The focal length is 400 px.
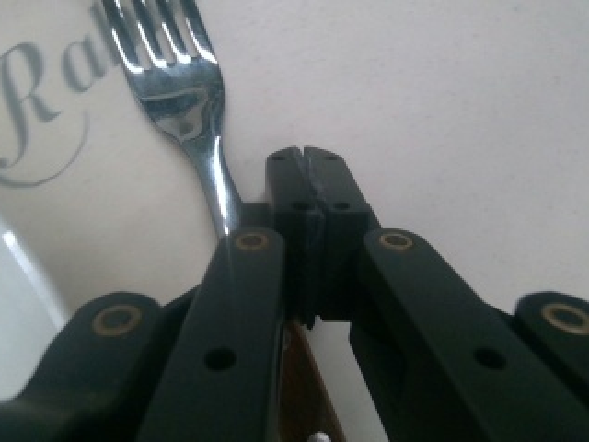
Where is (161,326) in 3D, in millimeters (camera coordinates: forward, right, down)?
(63, -21, 17)

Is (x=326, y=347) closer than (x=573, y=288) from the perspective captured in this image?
Yes

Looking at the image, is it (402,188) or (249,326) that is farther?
(402,188)

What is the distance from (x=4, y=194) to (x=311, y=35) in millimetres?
93

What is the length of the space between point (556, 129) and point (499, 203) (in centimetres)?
3.1

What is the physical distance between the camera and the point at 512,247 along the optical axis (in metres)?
0.12

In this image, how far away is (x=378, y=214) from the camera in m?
0.11

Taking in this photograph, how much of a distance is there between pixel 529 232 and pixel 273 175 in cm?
8.2

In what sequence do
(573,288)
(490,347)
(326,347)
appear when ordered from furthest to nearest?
(573,288)
(326,347)
(490,347)

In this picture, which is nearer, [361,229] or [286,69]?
[361,229]

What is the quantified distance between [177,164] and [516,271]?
0.10 meters

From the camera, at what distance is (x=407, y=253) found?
0.08m

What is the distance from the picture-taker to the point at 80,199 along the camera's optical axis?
0.10 meters

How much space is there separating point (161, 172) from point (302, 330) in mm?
56

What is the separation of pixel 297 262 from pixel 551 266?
0.286 feet

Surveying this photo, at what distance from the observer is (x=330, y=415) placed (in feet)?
0.32

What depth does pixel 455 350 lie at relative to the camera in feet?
0.18

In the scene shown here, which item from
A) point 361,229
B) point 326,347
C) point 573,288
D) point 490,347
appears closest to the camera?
point 490,347

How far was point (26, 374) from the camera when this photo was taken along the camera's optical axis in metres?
0.07

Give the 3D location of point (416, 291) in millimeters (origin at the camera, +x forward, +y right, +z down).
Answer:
(67, 20, 12)

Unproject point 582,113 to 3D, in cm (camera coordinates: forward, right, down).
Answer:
(13.0, 9.1, -3.4)

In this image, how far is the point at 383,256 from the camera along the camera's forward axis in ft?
0.25

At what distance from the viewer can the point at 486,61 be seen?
0.12 metres
